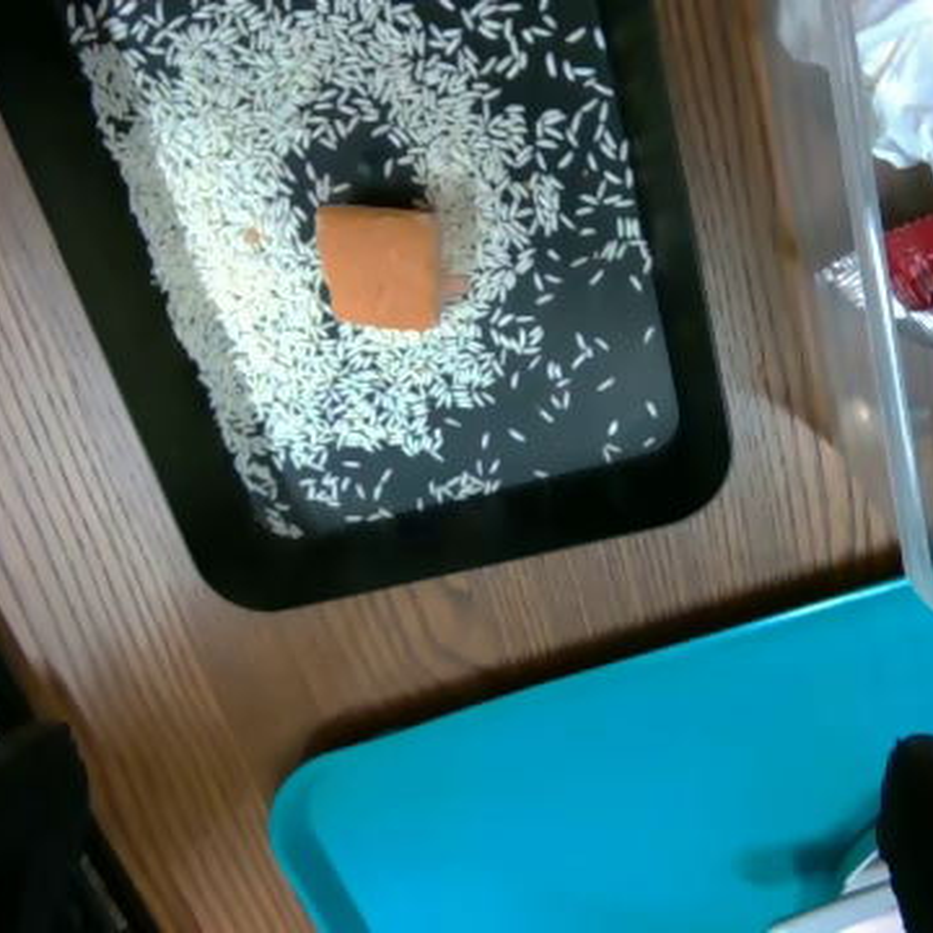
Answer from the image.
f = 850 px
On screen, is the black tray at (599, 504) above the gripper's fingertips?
yes
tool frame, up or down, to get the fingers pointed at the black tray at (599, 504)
down
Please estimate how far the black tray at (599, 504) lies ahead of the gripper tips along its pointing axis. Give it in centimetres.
approx. 19.8 centimetres
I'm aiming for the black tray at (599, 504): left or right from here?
right
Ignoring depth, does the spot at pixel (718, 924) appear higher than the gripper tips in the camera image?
no
